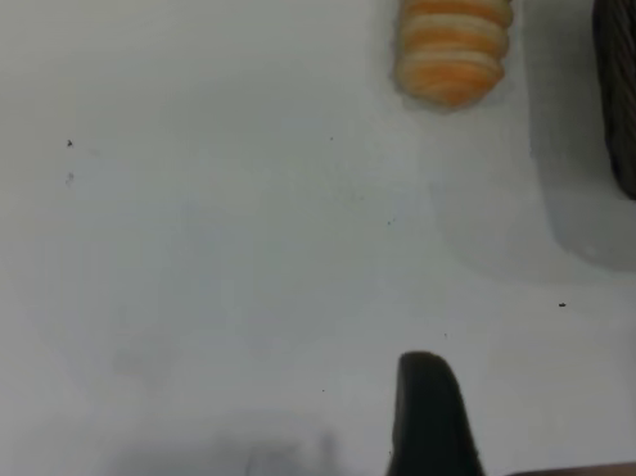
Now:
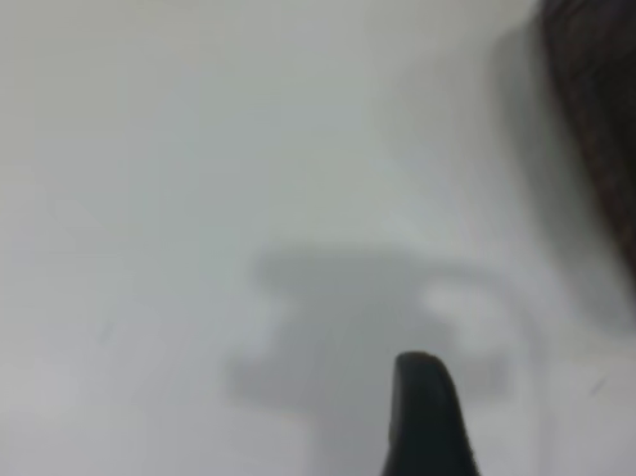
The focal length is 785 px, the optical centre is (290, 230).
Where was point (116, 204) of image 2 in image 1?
[124, 20]
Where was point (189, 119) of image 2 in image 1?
out of view
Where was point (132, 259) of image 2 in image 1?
[126, 77]
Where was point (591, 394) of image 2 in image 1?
[562, 311]
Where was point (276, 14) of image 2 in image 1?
out of view
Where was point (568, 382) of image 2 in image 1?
[541, 295]
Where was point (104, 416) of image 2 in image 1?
[48, 225]
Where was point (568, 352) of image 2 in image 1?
[547, 265]
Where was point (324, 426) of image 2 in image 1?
moved
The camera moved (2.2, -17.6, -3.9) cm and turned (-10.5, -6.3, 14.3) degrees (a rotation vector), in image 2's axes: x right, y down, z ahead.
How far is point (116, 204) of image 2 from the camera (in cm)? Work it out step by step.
Match in image 1: (124, 20)
Lens distortion: small
With the camera's turn undone = (124, 20) rotated by (10.5, 6.3, -14.3) degrees = (138, -96)
Disparity in y = -96 − 204 = -300 px
Pixels from centre = -96 − 230 = -326 px
Depth = (focal length × move down − pixels from centre × move ahead) / disparity = (785 × (-17.6) − (-326) × (-3.9)) / (-300) = (-13816 − 1271.4) / (-300) = -15087.4 / (-300) = 50.3 cm
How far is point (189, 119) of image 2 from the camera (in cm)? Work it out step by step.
Match in image 1: out of view, so can't triangulate
Depth ≈ 50.1 cm
